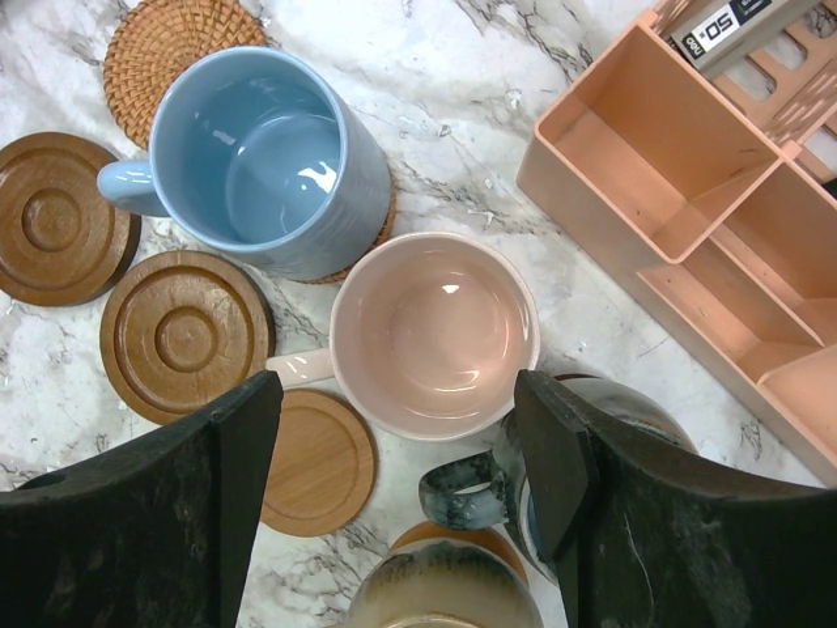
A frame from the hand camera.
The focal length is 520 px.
side-to-side offset of the pink cup from fingertips
Give it in cm.
Answer:
Right 1.5cm
Would a 6cm advance of the TCP along its approach vector fall short of the pink cup? Write 1 for yes and 0 for no.
Answer:
1
